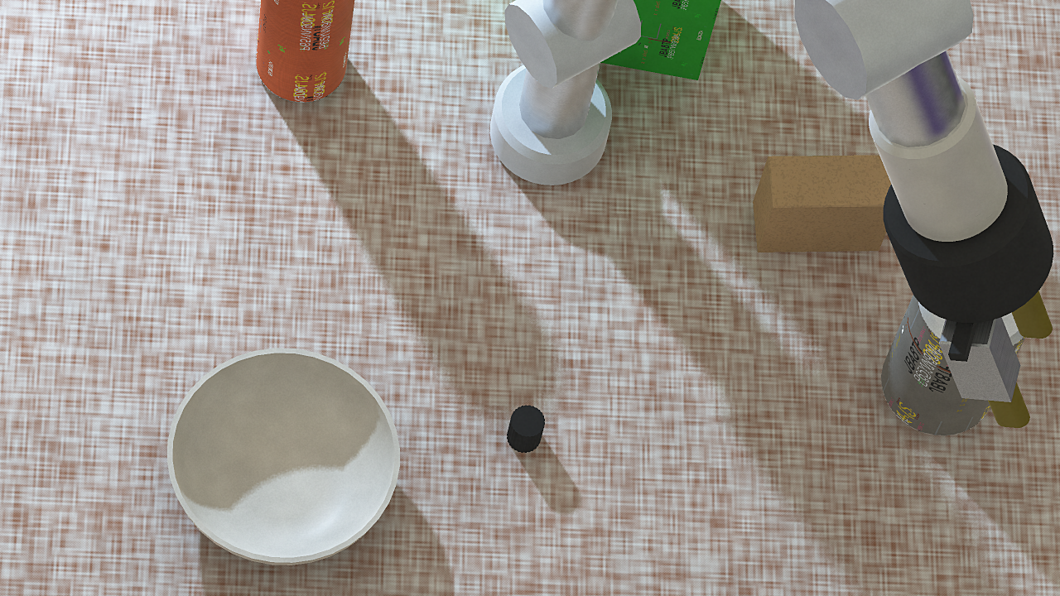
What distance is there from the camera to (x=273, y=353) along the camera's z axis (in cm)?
227.8

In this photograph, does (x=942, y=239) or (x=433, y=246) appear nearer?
(x=942, y=239)

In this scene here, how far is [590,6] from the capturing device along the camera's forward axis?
7.253 feet

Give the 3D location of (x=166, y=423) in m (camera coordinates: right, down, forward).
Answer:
(-0.204, 0.071, 2.296)

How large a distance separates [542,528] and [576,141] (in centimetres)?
23.0

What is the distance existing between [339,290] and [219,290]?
6.9cm

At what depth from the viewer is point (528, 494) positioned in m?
2.299

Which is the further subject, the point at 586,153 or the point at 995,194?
the point at 586,153

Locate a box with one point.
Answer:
[821, 204]

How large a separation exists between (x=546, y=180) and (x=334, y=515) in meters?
0.244

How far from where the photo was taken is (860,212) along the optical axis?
2337mm

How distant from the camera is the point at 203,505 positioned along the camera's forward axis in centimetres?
226.2

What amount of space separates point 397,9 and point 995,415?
59.8cm

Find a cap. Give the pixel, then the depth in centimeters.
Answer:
[526, 429], 229.1 centimeters

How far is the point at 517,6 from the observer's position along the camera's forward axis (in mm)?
2253

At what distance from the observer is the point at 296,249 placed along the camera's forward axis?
2.350 meters

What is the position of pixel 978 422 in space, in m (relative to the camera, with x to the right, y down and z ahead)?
(0.257, 0.071, 2.340)

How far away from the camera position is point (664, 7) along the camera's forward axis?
2.352m
